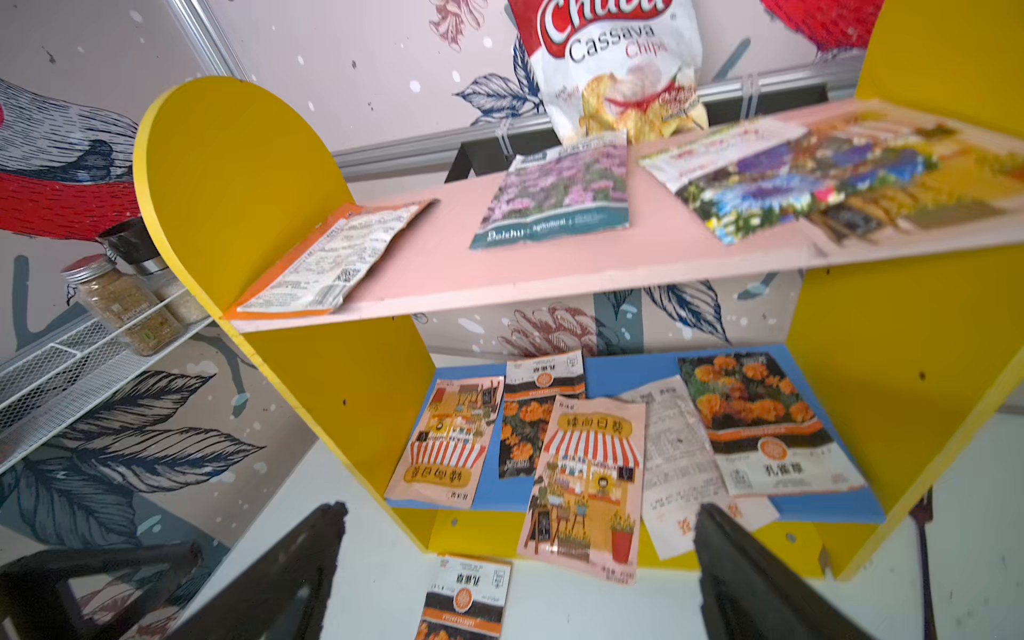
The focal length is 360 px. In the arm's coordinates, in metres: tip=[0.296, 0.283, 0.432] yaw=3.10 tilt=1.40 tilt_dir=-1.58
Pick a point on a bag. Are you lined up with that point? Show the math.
Bag: pixel (613, 54)
Where the gripper would land if lowered straight down: below the picture
Offset right in the picture ≈ 0.106 m
Offset up in the picture ≈ 0.369 m
Picture right, in the arm's axes = (cos(yaw), sin(yaw)) = (cos(3.10), sin(3.10)) = (-0.999, 0.042)
Picture up, in the arm's axes = (-sin(yaw), cos(yaw)) = (-0.042, -0.999)
Move = offset right × picture right + offset up × picture up = 0.106 × (-0.999, 0.042) + 0.369 × (-0.042, -0.999) = (-0.121, -0.364) m
New position = tip + move = (0.296, 0.283) + (-0.121, -0.364) = (0.175, -0.081) m
Length of the move = √((-0.121)² + (-0.364)²) = 0.384 m
Lined up (within 0.02 m)? 0.384 ≥ 0.02, so no
